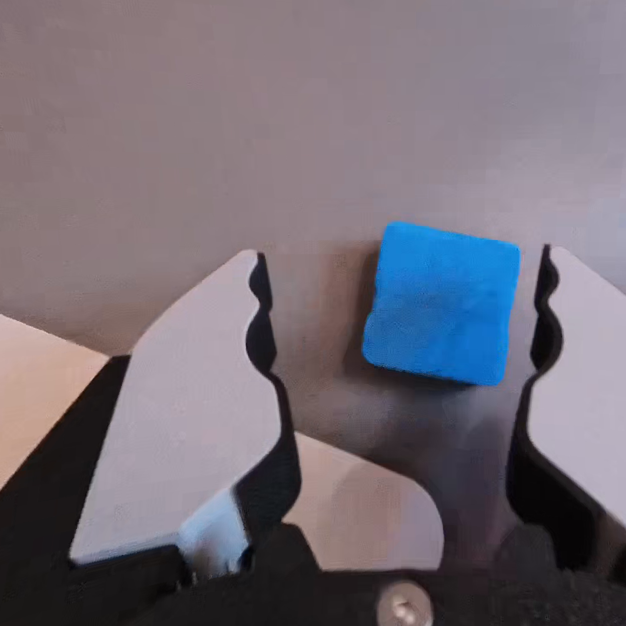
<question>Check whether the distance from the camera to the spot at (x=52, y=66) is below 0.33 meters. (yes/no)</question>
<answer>Yes</answer>
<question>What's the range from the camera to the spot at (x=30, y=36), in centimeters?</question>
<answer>Roughly 20.3 centimeters.</answer>
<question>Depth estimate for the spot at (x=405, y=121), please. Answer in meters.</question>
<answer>Maybe 0.183 meters.</answer>
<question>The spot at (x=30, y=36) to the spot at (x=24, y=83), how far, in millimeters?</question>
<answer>About 20 millimeters, straight-line.</answer>
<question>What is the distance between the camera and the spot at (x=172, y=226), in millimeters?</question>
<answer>Around 190 millimeters.</answer>
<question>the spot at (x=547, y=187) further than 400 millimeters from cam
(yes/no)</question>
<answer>No</answer>
